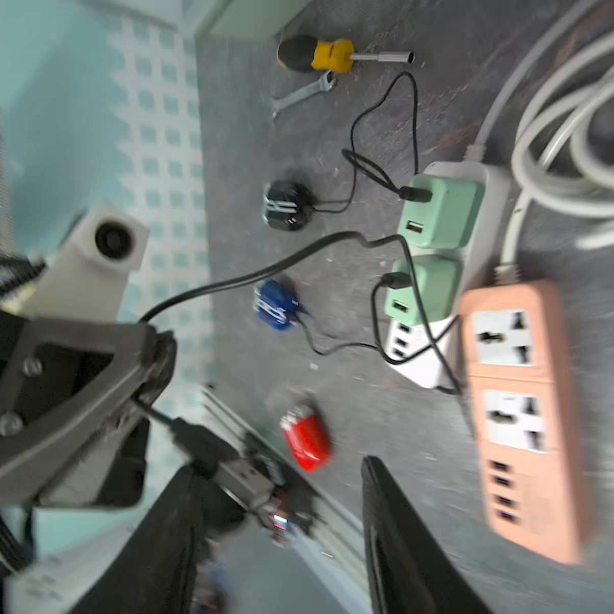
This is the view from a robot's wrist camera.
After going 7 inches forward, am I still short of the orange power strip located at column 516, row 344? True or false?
false
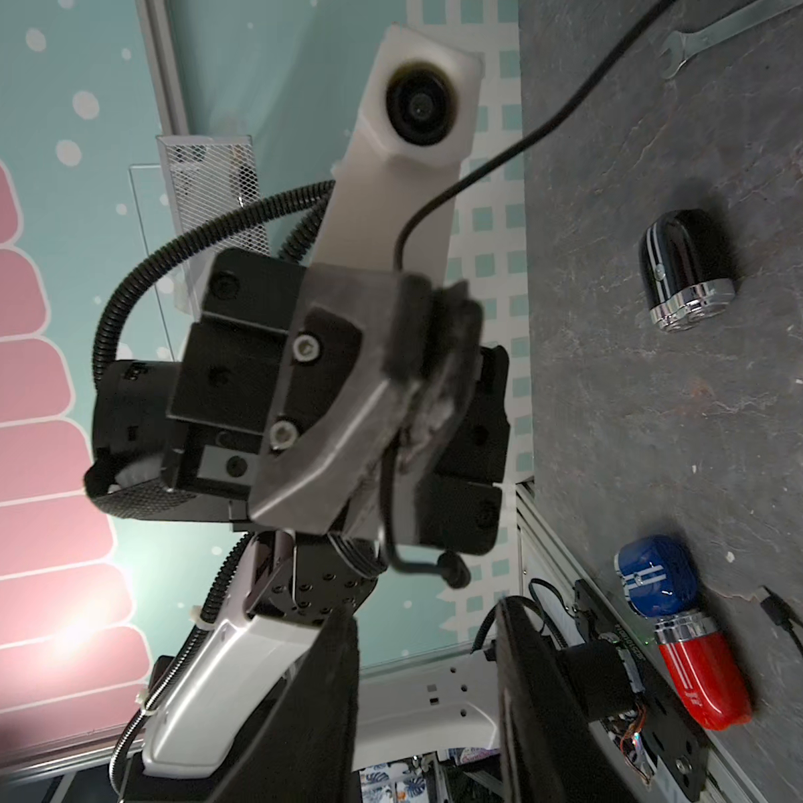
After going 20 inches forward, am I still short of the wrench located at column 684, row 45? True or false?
false
